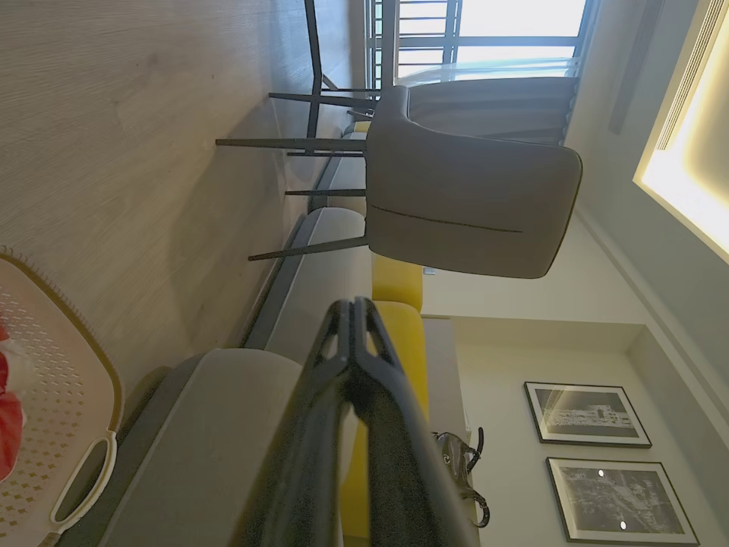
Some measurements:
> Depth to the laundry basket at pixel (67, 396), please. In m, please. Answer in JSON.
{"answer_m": 0.457}
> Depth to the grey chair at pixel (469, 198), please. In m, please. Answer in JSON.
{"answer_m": 0.956}
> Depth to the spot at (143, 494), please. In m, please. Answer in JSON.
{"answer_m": 0.529}
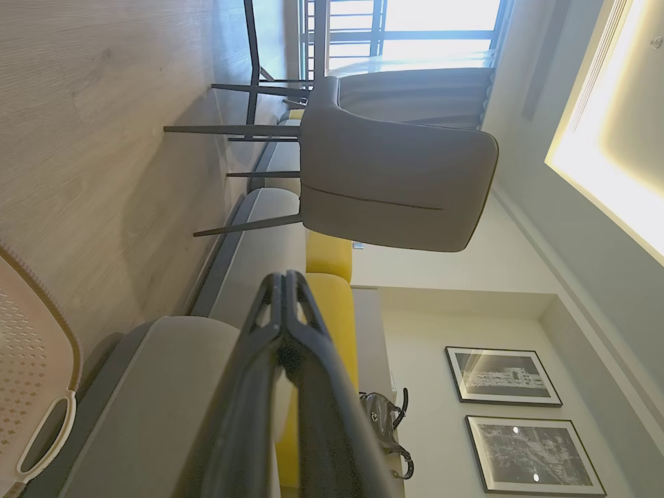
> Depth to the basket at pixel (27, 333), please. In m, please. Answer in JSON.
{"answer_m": 0.410}
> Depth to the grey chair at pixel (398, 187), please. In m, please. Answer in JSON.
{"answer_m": 0.988}
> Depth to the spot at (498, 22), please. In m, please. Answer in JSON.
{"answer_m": 3.371}
